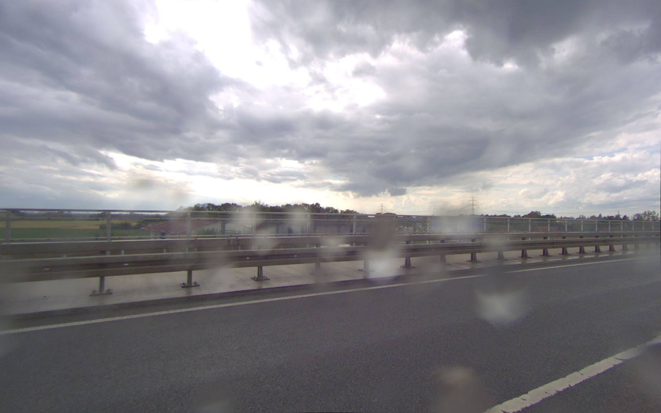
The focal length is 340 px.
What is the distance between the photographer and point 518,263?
9.85 metres

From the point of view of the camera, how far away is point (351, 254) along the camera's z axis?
25.0 ft

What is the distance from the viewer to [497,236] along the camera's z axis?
10961 millimetres

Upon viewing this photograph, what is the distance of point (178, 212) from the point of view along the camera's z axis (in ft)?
29.8

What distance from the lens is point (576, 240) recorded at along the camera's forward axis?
12826mm

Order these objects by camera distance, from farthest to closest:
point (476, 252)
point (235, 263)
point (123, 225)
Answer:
1. point (476, 252)
2. point (123, 225)
3. point (235, 263)

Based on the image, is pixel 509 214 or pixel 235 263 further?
pixel 509 214

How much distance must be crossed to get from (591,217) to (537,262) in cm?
1488

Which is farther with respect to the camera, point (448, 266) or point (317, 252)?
point (448, 266)

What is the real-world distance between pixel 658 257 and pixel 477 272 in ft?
29.9

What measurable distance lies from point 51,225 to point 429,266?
8.93 m

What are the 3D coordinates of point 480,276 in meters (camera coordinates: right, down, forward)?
(3.40, 1.49, 7.81)

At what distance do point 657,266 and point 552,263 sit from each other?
312 cm

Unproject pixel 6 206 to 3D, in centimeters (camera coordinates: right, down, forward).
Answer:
(-702, -5, 728)

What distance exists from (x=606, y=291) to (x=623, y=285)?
0.88m

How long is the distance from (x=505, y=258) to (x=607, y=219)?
17728 mm

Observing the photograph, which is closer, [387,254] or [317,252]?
[317,252]

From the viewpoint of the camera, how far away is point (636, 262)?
10.9 meters

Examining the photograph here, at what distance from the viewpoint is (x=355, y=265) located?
8.25m

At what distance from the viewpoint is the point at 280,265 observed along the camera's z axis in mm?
8129

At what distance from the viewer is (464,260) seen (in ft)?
31.5

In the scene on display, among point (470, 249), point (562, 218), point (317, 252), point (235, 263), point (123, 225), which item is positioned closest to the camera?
point (235, 263)

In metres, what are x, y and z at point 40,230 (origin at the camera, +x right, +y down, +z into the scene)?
(-6.56, 0.46, 7.60)
